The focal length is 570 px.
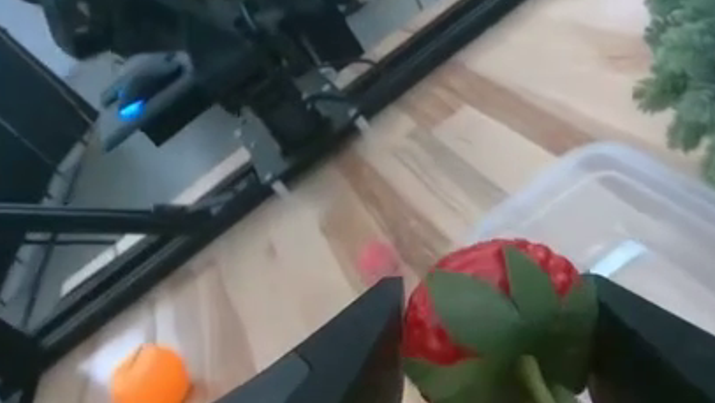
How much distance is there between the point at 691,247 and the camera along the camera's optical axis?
0.281 meters

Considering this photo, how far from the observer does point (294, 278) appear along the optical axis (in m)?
0.480

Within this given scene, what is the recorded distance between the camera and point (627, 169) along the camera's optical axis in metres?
0.282

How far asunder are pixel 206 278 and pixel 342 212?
0.506ft

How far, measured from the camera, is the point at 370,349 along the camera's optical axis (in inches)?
2.98

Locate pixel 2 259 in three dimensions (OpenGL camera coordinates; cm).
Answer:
(-203.0, -33.6, -361.6)

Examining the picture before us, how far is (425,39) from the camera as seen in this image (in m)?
0.640

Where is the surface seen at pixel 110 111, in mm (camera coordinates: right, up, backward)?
(-426, 157, -1067)

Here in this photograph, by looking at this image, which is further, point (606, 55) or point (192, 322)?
point (192, 322)

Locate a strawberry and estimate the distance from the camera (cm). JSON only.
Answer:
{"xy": [488, 301], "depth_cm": 8.7}

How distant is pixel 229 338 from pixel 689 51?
39.0 cm

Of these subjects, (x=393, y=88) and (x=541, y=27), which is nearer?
(x=541, y=27)

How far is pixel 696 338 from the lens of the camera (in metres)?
0.071

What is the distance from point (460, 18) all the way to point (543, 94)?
8.09 inches

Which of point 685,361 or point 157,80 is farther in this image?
point 157,80

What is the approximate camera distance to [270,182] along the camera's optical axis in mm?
593

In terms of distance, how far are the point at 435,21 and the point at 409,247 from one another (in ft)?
1.107

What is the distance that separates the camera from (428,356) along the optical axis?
8.7 centimetres
